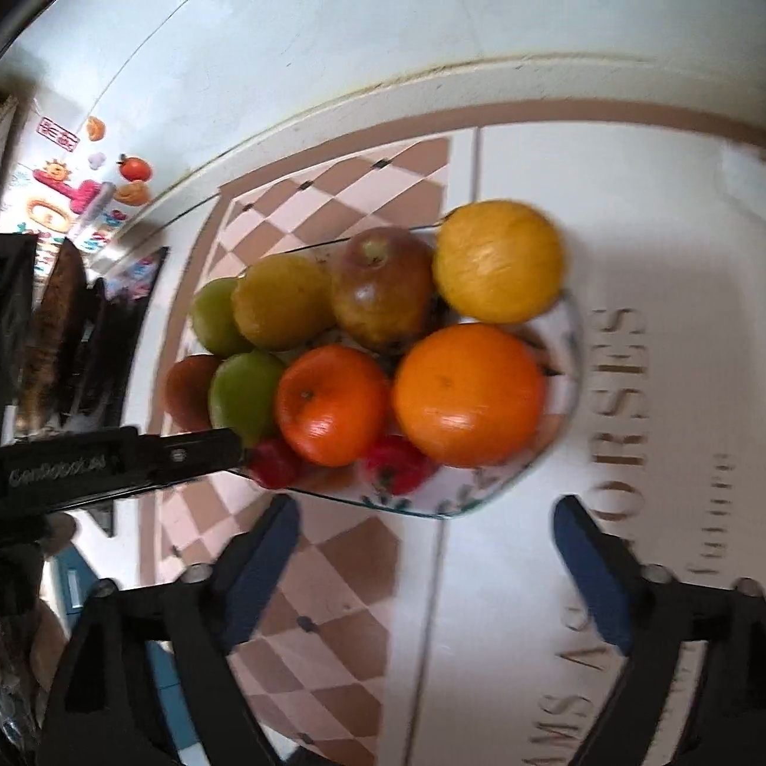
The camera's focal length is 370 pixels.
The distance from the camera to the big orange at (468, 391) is 14.0 cm.
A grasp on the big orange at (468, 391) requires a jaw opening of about 6.3 cm.
